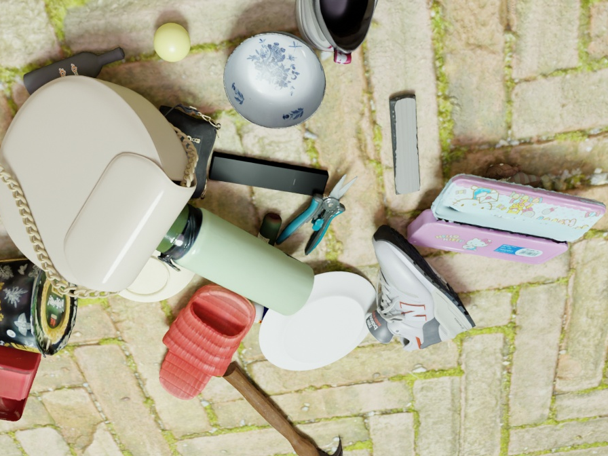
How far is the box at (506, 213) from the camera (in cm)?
81.0
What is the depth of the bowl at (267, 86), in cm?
69.3
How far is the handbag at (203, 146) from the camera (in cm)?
74.4
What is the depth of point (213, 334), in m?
0.876
